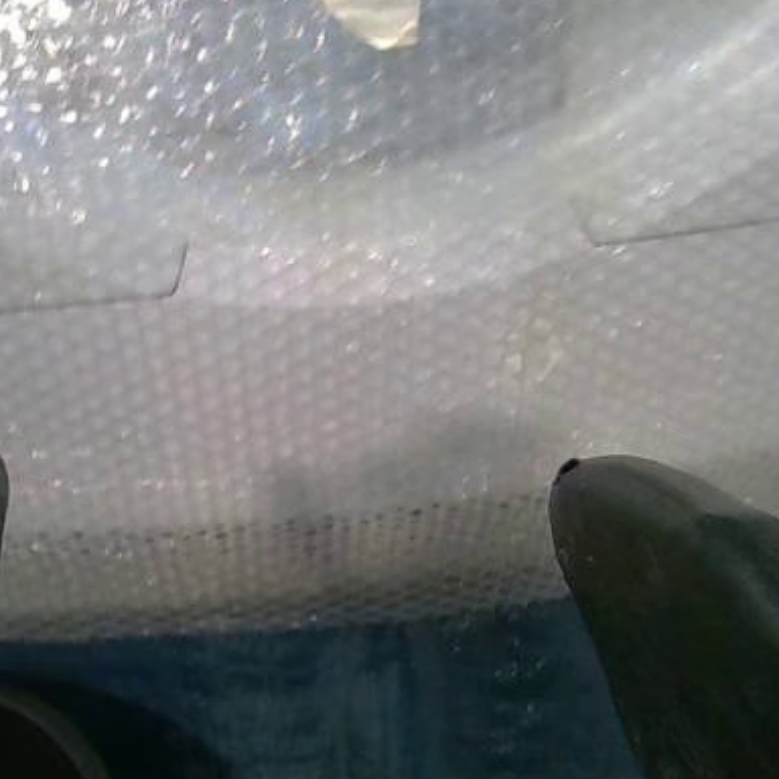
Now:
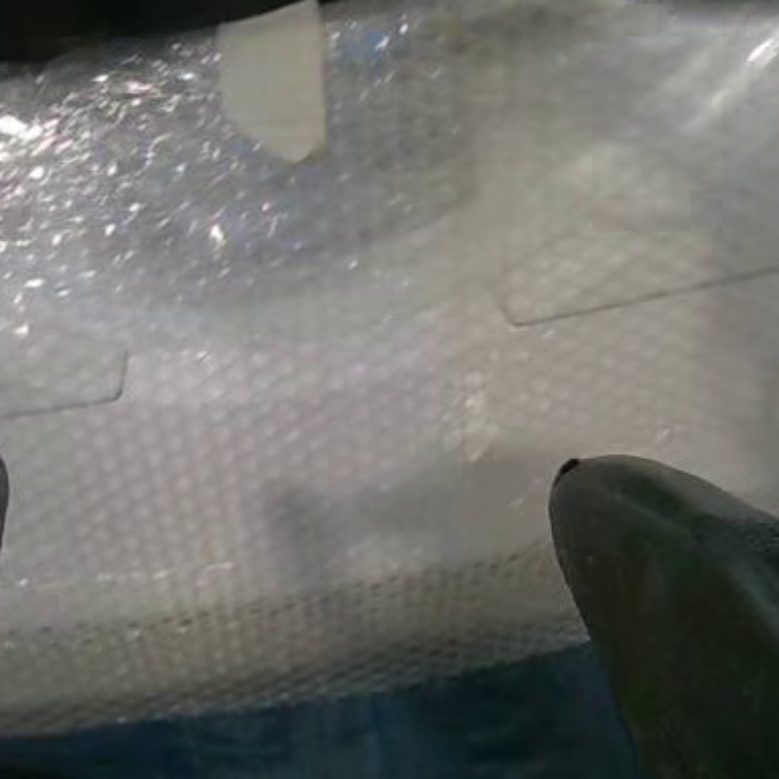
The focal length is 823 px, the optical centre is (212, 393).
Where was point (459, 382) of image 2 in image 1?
[530, 301]
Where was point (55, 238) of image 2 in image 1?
[122, 115]
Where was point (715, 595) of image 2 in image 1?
on the gripper
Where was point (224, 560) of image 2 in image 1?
[267, 473]
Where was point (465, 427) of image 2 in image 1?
[530, 349]
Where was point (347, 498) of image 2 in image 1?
[401, 416]
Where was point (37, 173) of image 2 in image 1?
[108, 42]
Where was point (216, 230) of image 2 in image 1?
[292, 118]
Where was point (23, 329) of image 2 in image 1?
[80, 212]
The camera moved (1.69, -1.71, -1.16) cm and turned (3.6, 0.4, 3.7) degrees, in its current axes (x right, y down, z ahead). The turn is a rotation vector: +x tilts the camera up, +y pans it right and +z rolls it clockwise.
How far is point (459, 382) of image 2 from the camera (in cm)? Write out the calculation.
Match in image 1: (530, 301)
Lens distortion: small
Corrected for the turn = (530, 301) rotated by (-3.6, -0.4, -3.7) degrees = (517, 333)
Parallax in x = 517 − 459 = 58 px
Pixels from centre = 517 − 212 = 305 px
Depth = (focal length × move right − pixels from centre × move ahead) ÷ parallax = (823 × 1.69 − 305 × (-1.16)) ÷ 58 = (1390.87 − (-353.8)) ÷ 58 = 1744.67 ÷ 58 = 30.1 cm
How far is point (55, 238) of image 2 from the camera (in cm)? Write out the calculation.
Match in image 1: (122, 115)
Lens distortion: small
Corrected for the turn = (122, 115) rotated by (-3.6, -0.4, -3.7) degrees = (102, 178)
Parallax in y = 178 − 238 = -60 px
Pixels from centre = 178 − 393 = -215 px
Depth = (focal length × move down − pixels from centre × move ahead) ÷ parallax = (823 × (-1.71) − (-215) × (-1.16)) ÷ (-60) = (-1407.33 − 249.4) ÷ (-60) = -1656.73 ÷ (-60) = 27.6 cm
